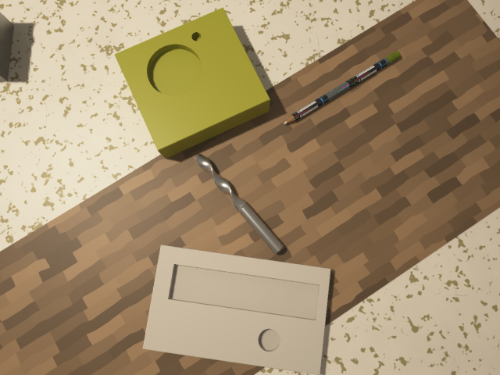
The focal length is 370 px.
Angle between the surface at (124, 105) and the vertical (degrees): 90°
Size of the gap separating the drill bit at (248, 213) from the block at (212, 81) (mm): 11 millimetres
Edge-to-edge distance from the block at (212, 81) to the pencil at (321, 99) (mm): 19 millimetres
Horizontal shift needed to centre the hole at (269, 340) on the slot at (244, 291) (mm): 44 millimetres
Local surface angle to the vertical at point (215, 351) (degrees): 90°
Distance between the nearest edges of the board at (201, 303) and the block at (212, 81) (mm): 78 millimetres
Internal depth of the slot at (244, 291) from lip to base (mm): 5 millimetres
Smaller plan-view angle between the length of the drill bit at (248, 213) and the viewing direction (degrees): 41°
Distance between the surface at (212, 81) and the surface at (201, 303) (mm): 191 millimetres
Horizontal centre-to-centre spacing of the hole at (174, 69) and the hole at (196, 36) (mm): 36 millimetres
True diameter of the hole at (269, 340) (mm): 18 millimetres
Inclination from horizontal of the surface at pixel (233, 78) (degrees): 0°
